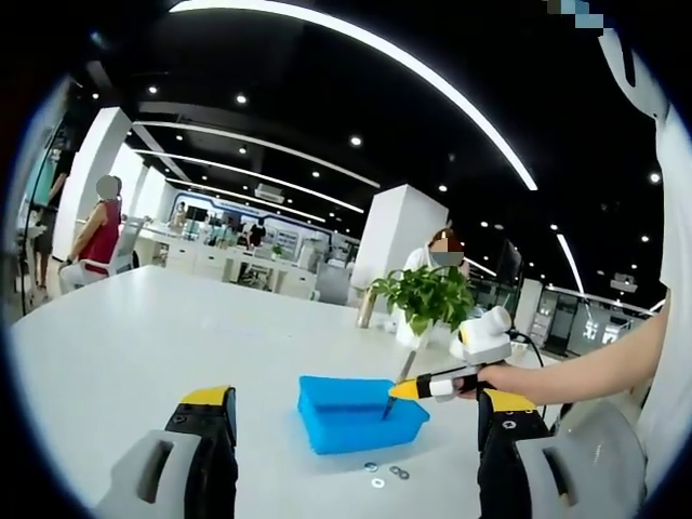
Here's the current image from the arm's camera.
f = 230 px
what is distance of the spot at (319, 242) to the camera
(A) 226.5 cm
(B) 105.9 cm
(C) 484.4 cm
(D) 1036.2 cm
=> C
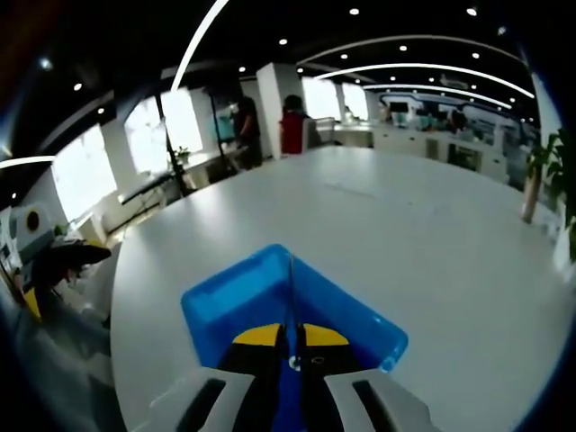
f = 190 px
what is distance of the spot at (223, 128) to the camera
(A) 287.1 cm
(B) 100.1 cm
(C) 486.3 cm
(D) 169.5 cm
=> D
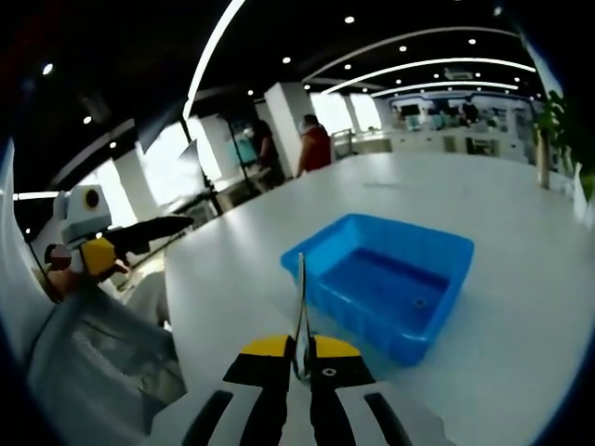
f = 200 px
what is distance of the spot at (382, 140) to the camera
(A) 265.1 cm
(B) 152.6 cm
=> A
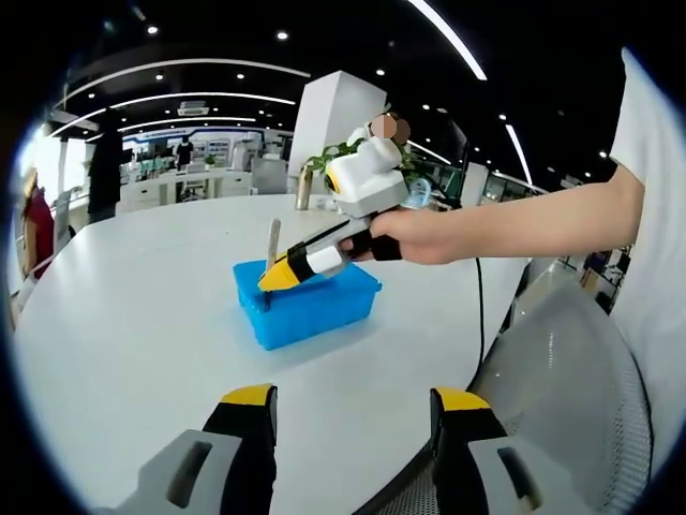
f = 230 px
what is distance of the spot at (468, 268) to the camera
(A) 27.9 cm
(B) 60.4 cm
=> B
